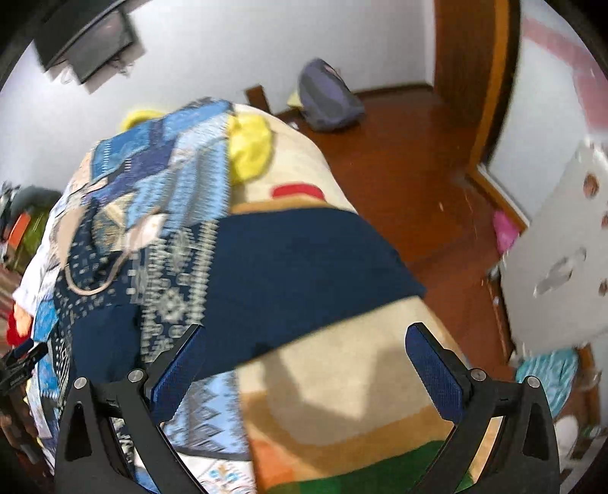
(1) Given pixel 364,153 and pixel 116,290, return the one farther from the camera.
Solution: That's pixel 364,153.
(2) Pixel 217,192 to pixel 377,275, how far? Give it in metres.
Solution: Approximately 0.213 meters.
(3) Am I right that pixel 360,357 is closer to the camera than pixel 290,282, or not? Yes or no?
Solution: Yes
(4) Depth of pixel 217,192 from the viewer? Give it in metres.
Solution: Roughly 0.274 meters.
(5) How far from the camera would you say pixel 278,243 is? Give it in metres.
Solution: It's 0.210 meters away.
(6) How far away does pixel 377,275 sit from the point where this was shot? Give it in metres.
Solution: I'd estimate 0.212 meters.
